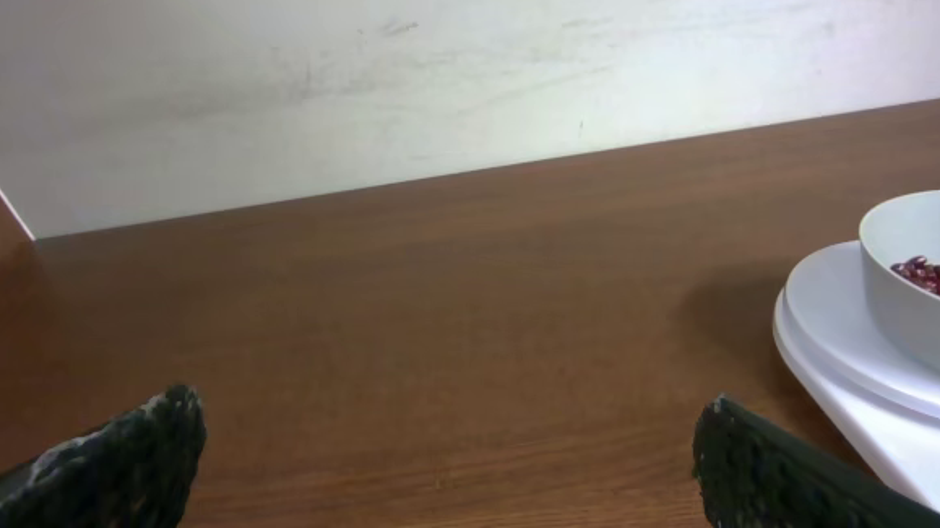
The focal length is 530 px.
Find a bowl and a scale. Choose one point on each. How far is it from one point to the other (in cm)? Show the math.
Bowl: pixel (921, 225), depth: about 28.8 cm
Scale: pixel (896, 405), depth: about 24.2 cm
Gap across the image: about 9.9 cm
Depth gap = 28.8 - 24.2 = 4.6 cm
Straight-line distance = sqrt(gap across the image^2 + depth gap^2) = sqrt(9.9^2 + 4.6^2) = 10.9 cm
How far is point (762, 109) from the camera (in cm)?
60.0
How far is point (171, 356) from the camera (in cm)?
40.8
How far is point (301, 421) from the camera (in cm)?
32.8
